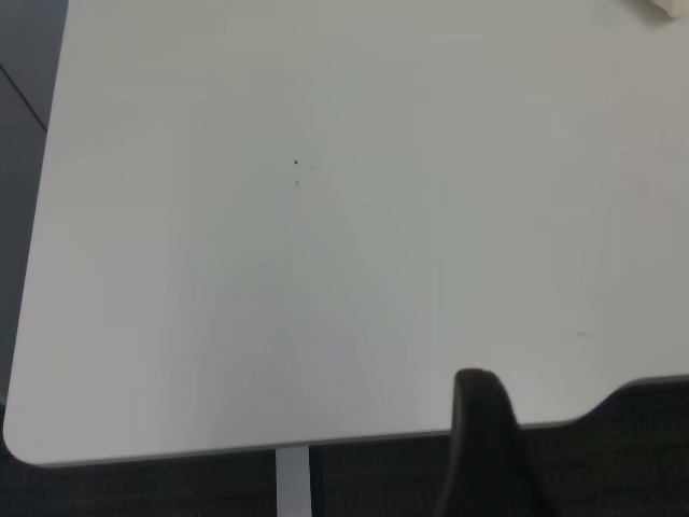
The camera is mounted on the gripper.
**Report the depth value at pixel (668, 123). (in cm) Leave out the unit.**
57.2

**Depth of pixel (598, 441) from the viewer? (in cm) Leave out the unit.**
127.4

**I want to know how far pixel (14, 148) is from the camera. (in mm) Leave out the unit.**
812

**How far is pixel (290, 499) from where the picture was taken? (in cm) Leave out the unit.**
121.5

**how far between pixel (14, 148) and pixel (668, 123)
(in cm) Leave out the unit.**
72.4

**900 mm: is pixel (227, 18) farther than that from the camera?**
No

